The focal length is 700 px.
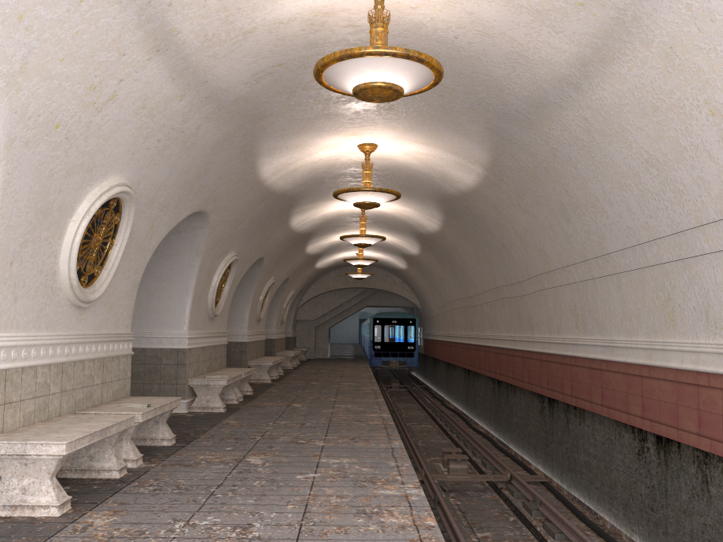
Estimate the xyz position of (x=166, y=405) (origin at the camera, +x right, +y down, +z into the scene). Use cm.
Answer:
(-204, 140, 728)

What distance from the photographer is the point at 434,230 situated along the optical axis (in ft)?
51.6

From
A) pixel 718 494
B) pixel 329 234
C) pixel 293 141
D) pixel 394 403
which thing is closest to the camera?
pixel 718 494

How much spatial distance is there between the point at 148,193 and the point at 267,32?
2228 mm

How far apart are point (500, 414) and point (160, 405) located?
9336 millimetres

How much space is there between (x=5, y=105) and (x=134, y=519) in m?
2.80

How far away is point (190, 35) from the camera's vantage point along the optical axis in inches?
214

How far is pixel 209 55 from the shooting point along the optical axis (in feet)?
19.4

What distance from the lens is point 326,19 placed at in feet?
19.8

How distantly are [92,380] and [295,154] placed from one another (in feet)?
14.8

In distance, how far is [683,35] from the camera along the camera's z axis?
4600mm

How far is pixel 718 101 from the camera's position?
477 cm

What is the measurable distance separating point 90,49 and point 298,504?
138 inches

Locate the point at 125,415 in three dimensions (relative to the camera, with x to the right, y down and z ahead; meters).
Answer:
(-2.09, 1.28, 6.18)

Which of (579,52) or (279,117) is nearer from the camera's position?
(579,52)

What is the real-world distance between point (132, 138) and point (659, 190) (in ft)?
15.3

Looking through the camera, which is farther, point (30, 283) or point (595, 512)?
point (595, 512)

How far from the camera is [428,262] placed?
20.2 meters

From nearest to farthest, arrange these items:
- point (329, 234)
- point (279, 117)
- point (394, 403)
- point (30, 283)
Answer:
point (30, 283)
point (279, 117)
point (329, 234)
point (394, 403)

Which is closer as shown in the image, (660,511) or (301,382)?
(660,511)

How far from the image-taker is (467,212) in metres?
12.4

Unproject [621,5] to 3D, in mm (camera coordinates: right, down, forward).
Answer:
(1780, -1817, 4788)

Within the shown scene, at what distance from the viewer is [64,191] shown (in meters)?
5.53
